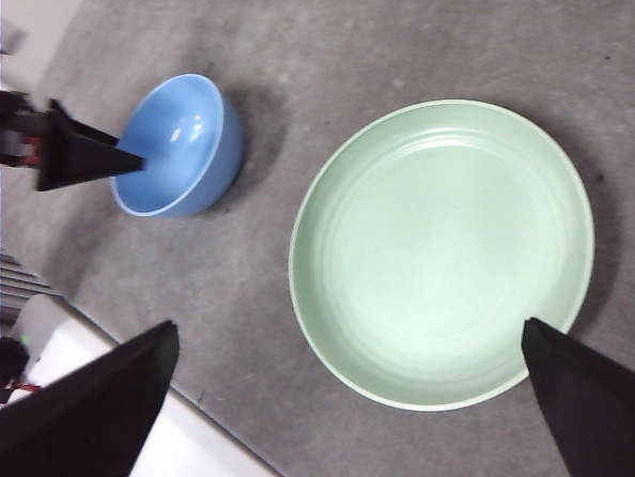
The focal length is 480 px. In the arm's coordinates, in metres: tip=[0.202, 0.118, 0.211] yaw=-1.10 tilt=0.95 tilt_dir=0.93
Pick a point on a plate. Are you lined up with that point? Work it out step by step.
Plate: pixel (438, 247)
Spot straight below the gripper: (531, 398)
Gap right in the image: about -0.042 m
Gap up in the image: about 0.094 m
Image right, in the arm's axes = (cos(yaw), sin(yaw)) = (cos(-1.10), sin(-1.10)) = (0.454, -0.891)
Image up, in the arm's axes = (-sin(yaw), cos(yaw)) = (0.891, 0.454)
Move = gap right * image right + gap up * image up = -0.042 * (0.454, -0.891) + 0.094 * (0.891, 0.454) = (0.065, 0.080) m
Goal = tip + move = (0.202, 0.118) + (0.065, 0.080) = (0.267, 0.198) m
Distance to move = sqrt(0.065^2 + 0.080^2) = 0.103 m
Lined up (within 0.02 m)? 0.103 >= 0.02, so no
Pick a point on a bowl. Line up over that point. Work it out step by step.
Bowl: pixel (176, 144)
Spot straight below the gripper: (531, 398)
Gap right in the image: about -0.298 m
Gap up in the image: about 0.248 m
Image right, in the arm's axes = (cos(yaw), sin(yaw)) = (cos(-1.10), sin(-1.10)) = (0.454, -0.891)
Image up, in the arm's axes = (-sin(yaw), cos(yaw)) = (0.891, 0.454)
Move = gap right * image right + gap up * image up = -0.298 * (0.454, -0.891) + 0.248 * (0.891, 0.454) = (0.086, 0.378) m
Goal = tip + move = (0.202, 0.118) + (0.086, 0.378) = (0.288, 0.496) m
Distance to move = sqrt(0.086^2 + 0.378^2) = 0.388 m
Already lined up (within 0.02 m)? 0.388 >= 0.02, so no
